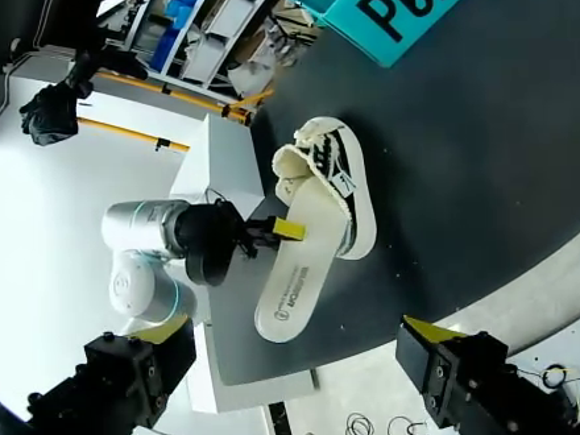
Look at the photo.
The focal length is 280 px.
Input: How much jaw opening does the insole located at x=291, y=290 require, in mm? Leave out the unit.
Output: 67
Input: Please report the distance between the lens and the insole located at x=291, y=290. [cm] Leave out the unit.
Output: 31.9
